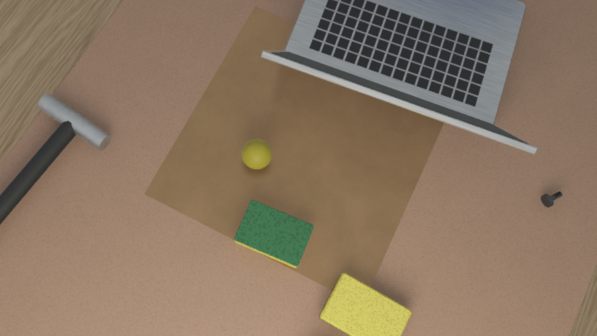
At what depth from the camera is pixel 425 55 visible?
2.850 ft

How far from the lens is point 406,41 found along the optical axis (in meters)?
0.872

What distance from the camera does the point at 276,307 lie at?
0.757 m

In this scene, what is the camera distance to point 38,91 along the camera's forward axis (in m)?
1.799

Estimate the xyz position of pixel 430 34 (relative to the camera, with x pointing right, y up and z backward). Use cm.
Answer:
(20.4, 20.6, -87.9)

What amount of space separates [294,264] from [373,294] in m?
0.111

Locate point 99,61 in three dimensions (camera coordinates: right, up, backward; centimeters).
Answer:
(-29.8, 16.0, -83.6)

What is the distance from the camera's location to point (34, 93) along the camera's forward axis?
179.5 centimetres

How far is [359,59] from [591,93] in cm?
36.4

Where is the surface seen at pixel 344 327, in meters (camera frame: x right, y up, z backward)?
(0.060, -0.208, -0.733)

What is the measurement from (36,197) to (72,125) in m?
0.112

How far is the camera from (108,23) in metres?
0.854

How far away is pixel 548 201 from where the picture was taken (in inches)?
32.09

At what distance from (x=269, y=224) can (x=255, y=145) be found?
0.110 m

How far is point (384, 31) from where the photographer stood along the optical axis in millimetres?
874

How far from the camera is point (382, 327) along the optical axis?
0.737m
